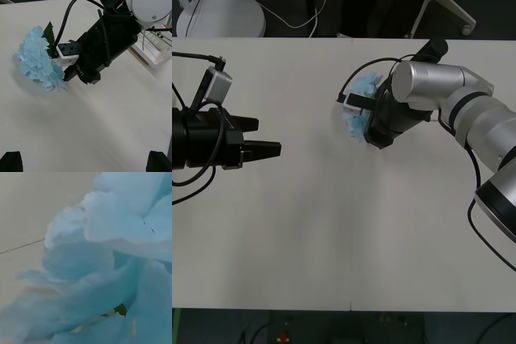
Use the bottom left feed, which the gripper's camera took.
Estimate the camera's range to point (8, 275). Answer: around 0.127 m
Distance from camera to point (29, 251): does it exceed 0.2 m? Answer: no
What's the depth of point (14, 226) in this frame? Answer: around 0.123 m
